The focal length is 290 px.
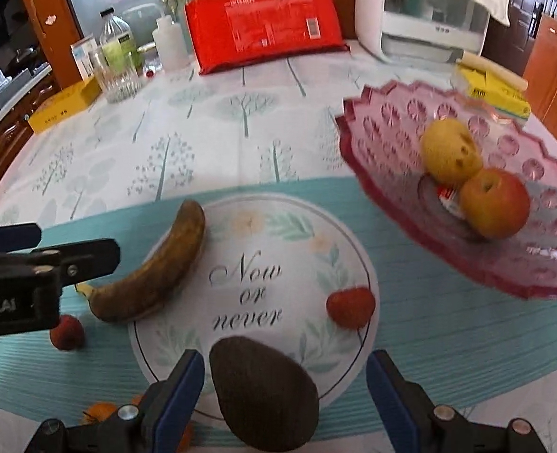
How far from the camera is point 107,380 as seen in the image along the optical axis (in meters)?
0.178

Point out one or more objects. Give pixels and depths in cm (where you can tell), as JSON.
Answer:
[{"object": "dark avocado", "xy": [264, 392], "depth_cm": 13.3}, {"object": "white appliance", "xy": [421, 12]}, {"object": "pink glass dish", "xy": [388, 139]}, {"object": "yellow book", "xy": [493, 83], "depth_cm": 34.6}, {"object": "red package", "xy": [264, 21]}, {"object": "yellow box", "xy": [61, 105]}]

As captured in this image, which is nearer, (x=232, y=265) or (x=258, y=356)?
(x=258, y=356)

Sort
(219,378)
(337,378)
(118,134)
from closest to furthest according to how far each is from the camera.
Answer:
(219,378) → (337,378) → (118,134)

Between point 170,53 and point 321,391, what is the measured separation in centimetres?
63.6

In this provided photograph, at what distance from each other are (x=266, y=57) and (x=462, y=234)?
0.453 m

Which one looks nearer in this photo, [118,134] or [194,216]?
[194,216]

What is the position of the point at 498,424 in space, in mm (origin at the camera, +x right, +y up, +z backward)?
(168, -139, -132)

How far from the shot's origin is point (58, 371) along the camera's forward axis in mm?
181

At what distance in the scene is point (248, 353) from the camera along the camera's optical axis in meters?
0.154

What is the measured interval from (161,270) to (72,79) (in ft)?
2.450

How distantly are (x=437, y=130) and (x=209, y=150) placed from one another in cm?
24.7

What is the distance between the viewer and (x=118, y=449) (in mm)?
48

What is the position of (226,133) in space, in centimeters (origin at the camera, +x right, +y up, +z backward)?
(-6.4, 11.7, -34.6)

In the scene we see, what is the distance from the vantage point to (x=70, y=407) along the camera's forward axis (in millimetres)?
162

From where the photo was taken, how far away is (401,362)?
174 millimetres

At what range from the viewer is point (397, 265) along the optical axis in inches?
8.71

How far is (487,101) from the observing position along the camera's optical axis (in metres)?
0.363
